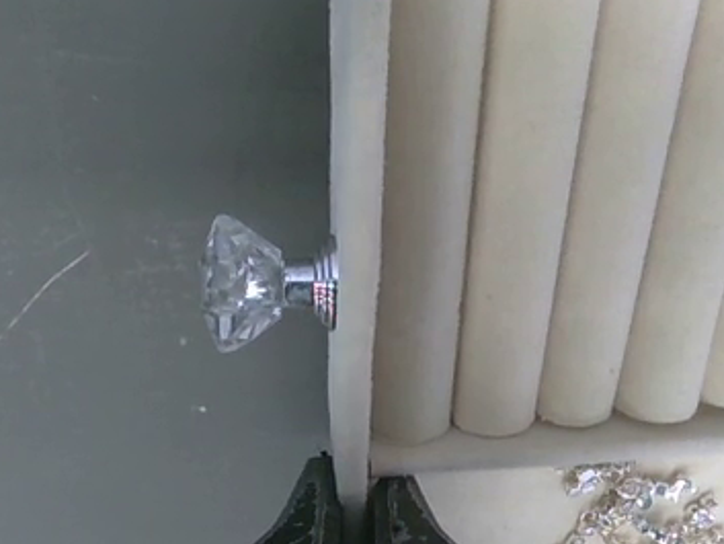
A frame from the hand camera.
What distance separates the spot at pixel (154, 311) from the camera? ~197 millimetres
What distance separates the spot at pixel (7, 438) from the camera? ~203 millimetres
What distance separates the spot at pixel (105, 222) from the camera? ~185 millimetres
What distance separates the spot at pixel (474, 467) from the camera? ~195 millimetres
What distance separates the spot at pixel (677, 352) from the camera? ~193 millimetres
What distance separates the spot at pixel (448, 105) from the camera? ~164 millimetres
